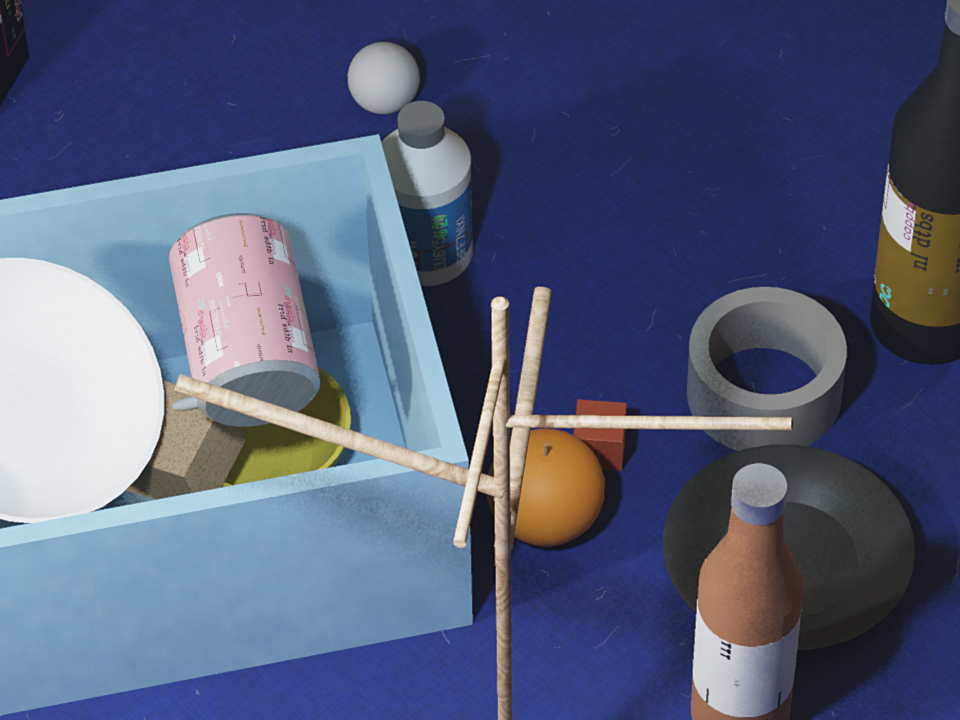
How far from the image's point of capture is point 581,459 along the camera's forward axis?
6.994 ft

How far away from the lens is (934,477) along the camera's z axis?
2.197 m

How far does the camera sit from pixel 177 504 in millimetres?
1981

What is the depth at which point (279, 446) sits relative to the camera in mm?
2210

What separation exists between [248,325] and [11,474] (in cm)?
17.3

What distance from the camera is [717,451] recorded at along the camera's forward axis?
2212 millimetres

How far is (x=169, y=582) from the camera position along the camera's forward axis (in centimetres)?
202.7

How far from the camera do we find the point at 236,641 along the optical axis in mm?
2089

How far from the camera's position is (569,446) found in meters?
2.135

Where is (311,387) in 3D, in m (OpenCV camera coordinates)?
(-0.100, 0.016, 2.048)

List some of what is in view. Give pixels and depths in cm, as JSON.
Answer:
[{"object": "plate", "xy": [822, 531], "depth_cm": 216.7}, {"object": "bottle", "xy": [432, 191], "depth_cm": 222.8}]

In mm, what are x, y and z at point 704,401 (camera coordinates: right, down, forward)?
(143, 26, 2200)

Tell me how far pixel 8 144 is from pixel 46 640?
1.532 ft

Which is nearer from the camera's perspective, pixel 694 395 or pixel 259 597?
pixel 259 597

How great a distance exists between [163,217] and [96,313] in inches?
3.44

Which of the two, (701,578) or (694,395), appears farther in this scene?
(694,395)

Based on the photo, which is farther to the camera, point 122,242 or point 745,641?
point 122,242

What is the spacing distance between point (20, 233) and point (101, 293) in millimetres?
77
